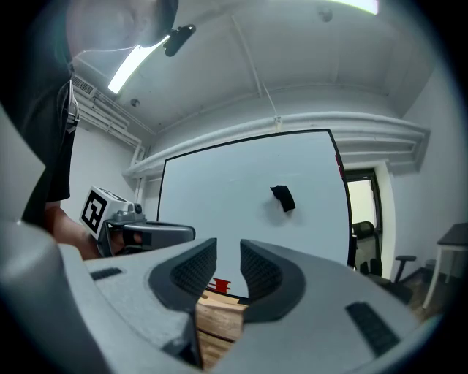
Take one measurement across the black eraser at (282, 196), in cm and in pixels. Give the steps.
True size: about 13.9 cm
Edges: (277, 184), (290, 211)
Size in the image = sqrt((290 - 277)^2 + (211 - 184)^2) = 30 px
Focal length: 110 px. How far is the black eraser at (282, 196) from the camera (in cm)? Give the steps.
Depth = focal length * true size / size in the image = 110 * 13.9 / 30 = 51.0 cm
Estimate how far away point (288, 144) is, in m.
0.561
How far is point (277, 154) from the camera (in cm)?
57.0
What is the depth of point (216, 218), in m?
0.599
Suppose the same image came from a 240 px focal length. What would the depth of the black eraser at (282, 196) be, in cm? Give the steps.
Depth = focal length * true size / size in the image = 240 * 13.9 / 30 = 111.2 cm
